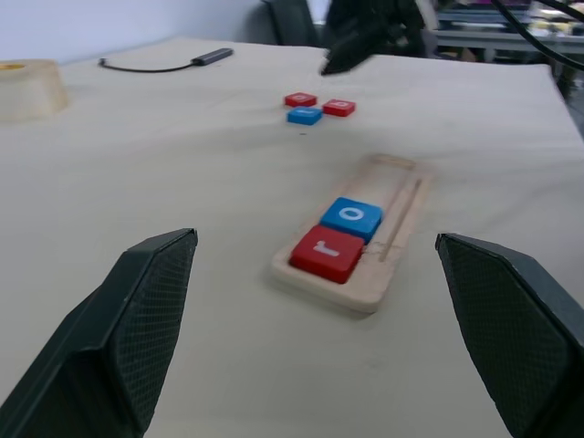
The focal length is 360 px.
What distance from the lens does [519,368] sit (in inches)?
2.63

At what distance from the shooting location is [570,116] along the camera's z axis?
1.319 feet

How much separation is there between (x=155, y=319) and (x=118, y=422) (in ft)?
0.06

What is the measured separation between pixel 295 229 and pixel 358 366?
100 millimetres

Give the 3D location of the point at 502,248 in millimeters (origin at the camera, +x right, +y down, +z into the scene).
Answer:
(47, 6, 80)

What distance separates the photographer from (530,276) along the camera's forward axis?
6.9cm

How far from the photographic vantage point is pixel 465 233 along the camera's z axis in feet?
0.71

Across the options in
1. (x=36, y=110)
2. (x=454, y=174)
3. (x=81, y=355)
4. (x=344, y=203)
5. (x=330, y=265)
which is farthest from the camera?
(x=36, y=110)

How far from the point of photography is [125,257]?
0.240 ft

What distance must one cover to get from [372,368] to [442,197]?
0.15 metres

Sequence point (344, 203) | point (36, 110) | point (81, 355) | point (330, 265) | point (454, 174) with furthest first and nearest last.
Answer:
point (36, 110) > point (454, 174) > point (344, 203) > point (330, 265) > point (81, 355)

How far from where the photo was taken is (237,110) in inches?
16.61

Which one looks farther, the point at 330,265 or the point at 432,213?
the point at 432,213

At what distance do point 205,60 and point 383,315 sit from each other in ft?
2.03

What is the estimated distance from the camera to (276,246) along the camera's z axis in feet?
0.69

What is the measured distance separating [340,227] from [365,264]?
30 millimetres

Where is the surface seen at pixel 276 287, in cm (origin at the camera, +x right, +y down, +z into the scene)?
(-0.9, 3.4, 18.2)

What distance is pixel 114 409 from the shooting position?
6.1 centimetres

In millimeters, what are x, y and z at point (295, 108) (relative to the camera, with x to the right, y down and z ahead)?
(2, -134, 431)

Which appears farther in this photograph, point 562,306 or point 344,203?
point 344,203

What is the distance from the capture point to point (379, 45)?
1.030 feet

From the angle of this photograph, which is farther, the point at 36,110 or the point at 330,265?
the point at 36,110

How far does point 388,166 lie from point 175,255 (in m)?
0.23
